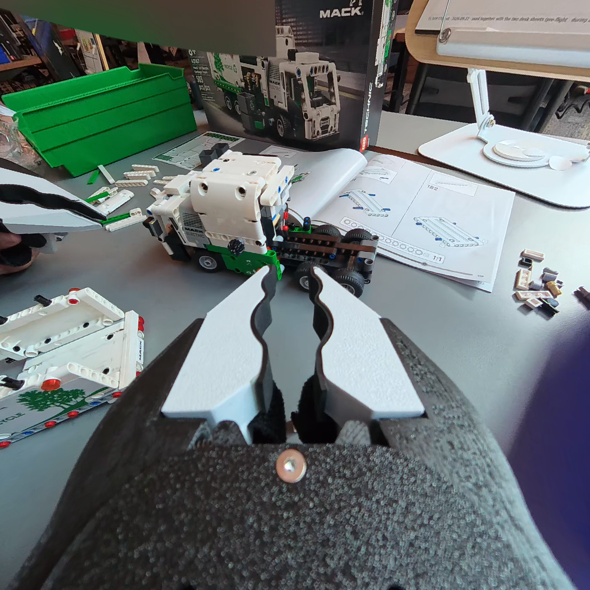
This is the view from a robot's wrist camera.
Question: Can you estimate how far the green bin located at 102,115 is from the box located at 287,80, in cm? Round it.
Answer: Around 33 cm

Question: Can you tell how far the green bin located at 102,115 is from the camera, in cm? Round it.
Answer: Around 43 cm

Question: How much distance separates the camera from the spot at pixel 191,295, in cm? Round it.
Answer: Around 25 cm

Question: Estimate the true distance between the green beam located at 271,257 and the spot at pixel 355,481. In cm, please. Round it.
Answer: Around 18 cm

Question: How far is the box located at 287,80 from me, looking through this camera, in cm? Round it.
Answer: Around 37 cm

